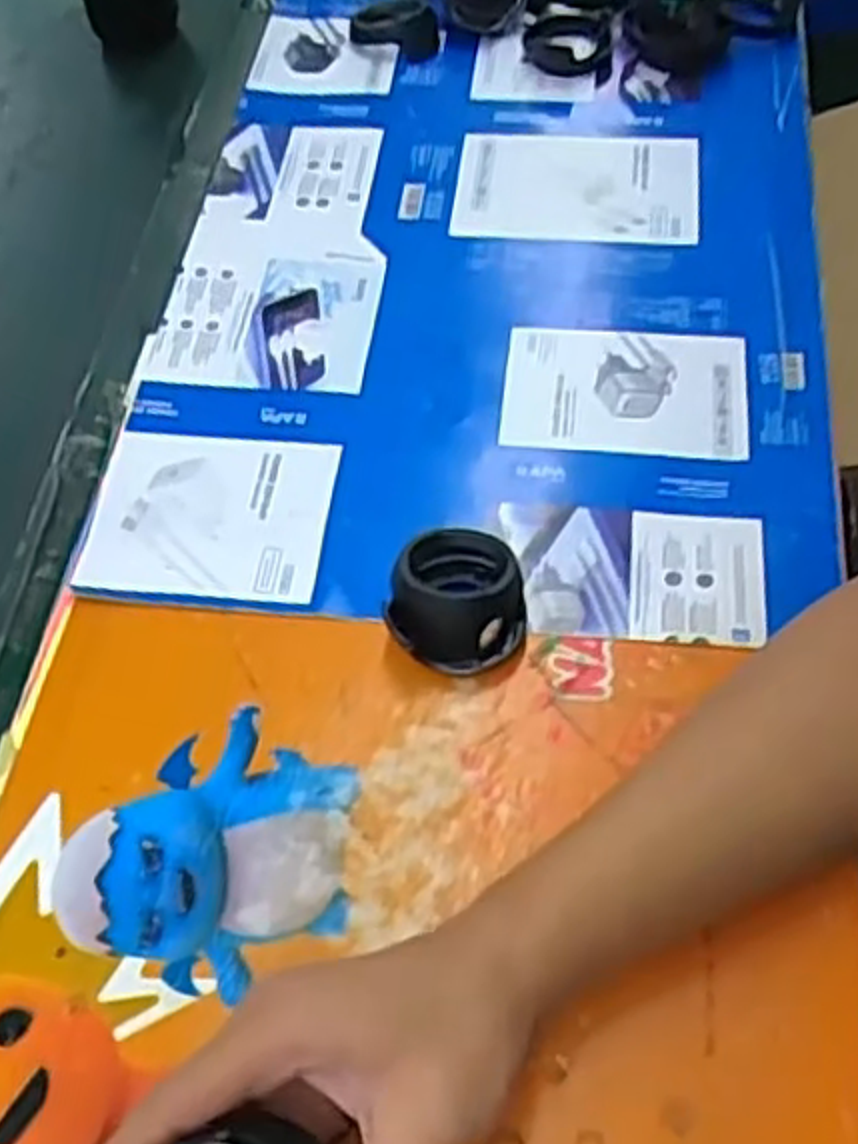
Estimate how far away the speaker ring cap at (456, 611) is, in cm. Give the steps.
Edges: (456, 527), (456, 677)
Physical span ≈ 7.0 cm
Apparent span = 677 - 527 = 150 px
Focal length ≈ 1180 px
Depth = focal length · physical span / apparent span = 1180 · 7.0 / 150 = 55.1 cm
